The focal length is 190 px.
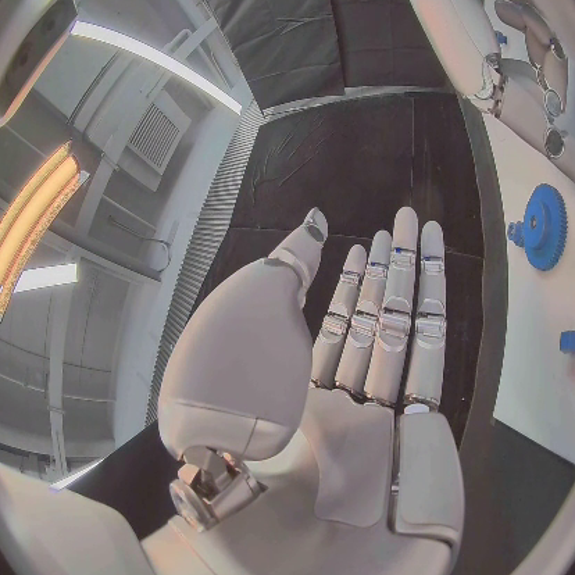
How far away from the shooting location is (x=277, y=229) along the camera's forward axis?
769mm

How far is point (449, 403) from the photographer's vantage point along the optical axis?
37.4 cm

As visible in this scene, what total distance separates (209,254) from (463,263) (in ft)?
3.948

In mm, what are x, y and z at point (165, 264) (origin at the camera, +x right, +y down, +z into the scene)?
(-977, -139, 1327)

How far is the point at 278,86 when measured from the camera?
32.48 inches

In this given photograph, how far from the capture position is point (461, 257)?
0.424 metres

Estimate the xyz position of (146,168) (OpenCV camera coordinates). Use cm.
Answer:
(-130.7, -85.5, 131.0)

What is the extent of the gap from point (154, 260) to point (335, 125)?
1569 millimetres

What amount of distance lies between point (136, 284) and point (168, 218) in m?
0.587

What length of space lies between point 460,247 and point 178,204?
1.824 m

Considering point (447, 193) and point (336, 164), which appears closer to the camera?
point (447, 193)

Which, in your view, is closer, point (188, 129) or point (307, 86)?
point (307, 86)

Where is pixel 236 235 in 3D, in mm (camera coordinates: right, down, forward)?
(-249, -202, 885)

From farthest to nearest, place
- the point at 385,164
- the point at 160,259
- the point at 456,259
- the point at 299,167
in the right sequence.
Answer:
the point at 160,259 → the point at 299,167 → the point at 385,164 → the point at 456,259

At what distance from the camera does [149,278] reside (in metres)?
1.396

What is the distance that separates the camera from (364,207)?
60.7 cm

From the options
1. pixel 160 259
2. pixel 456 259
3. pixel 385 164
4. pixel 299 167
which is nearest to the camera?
pixel 456 259

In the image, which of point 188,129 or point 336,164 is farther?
point 188,129

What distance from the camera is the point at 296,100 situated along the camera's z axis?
875mm

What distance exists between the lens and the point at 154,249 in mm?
1423

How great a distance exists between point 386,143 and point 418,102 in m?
0.303

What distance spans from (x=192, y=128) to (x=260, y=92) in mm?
1137

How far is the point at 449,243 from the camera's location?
1.472 ft
